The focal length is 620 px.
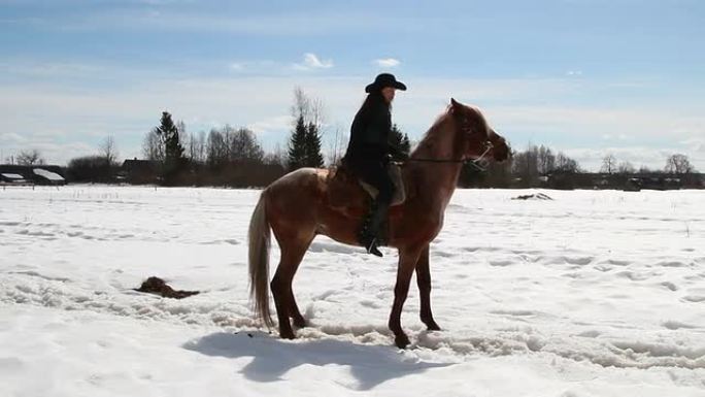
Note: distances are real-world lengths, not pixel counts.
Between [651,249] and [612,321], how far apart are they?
6078mm

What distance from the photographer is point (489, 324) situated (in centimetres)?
712

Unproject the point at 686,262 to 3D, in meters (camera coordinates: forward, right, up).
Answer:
(10.62, 5.77, -1.10)

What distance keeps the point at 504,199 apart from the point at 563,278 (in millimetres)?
28311

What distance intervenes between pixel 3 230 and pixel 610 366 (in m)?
15.2

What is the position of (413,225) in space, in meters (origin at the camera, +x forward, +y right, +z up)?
(6.69, 0.67, -0.29)

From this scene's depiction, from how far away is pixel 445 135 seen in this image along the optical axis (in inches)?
275

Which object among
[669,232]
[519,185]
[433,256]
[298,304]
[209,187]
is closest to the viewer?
[298,304]

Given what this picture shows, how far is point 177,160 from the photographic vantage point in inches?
3002

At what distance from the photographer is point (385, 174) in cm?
650

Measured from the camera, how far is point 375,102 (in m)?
6.55

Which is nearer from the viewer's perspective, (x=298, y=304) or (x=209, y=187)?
(x=298, y=304)

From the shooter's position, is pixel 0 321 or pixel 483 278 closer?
pixel 0 321

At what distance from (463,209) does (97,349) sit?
22.5 metres

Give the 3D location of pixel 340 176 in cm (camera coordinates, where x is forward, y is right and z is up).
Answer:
(686, -13, 24)

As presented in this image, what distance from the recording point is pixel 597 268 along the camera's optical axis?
10.4m

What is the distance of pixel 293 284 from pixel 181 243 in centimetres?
527

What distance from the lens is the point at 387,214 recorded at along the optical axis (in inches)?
262

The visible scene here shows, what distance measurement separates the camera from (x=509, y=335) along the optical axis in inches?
256

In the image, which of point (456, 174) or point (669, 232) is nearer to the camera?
point (456, 174)

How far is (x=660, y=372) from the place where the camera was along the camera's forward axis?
532 centimetres

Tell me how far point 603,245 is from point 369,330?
8.16m

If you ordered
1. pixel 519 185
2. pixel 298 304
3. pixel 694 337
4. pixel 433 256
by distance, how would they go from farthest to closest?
pixel 519 185 > pixel 433 256 > pixel 298 304 > pixel 694 337
